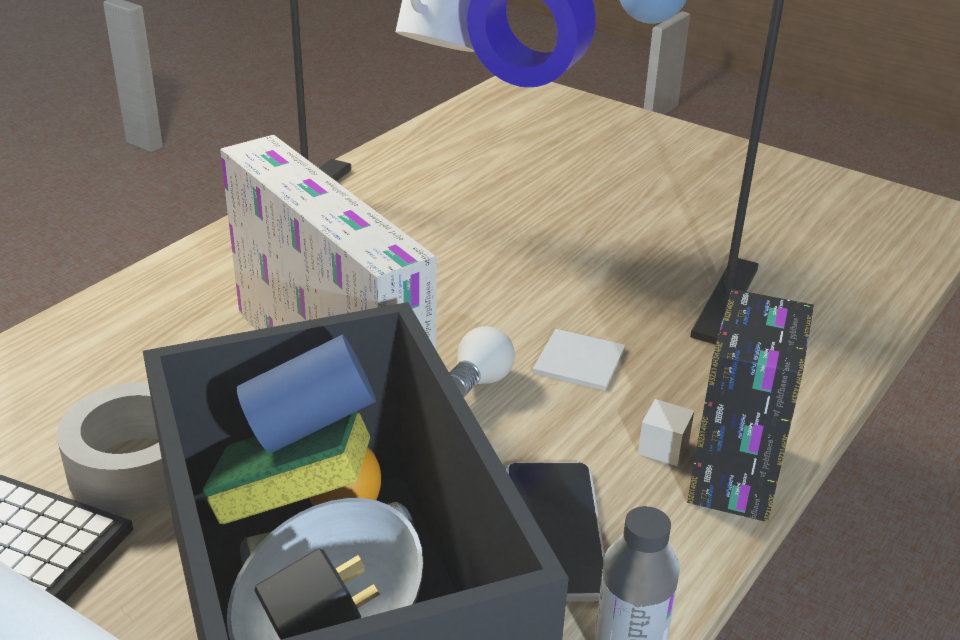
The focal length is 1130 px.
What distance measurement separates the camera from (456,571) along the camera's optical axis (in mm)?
836

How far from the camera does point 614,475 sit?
964 millimetres

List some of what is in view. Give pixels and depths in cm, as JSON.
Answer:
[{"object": "cylinder", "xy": [305, 394], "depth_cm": 77.0}]

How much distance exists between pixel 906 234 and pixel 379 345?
745 mm

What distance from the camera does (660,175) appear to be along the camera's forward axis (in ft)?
4.70

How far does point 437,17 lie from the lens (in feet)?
3.68

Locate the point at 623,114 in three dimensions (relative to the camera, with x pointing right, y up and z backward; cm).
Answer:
(20.2, 28.9, -158.7)

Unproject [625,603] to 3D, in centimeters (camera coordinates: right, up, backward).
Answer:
(9.7, -18.9, -75.0)

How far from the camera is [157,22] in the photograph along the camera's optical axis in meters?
4.10

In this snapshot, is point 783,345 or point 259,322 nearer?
point 783,345

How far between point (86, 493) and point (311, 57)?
10.287ft

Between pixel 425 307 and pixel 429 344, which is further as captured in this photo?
pixel 425 307

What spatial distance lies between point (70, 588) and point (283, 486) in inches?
7.72

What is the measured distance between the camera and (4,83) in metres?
3.61

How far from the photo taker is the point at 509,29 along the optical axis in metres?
1.14

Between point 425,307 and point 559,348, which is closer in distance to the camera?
point 425,307

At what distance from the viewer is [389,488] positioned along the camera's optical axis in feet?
3.08

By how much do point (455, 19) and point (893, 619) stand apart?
1300 millimetres
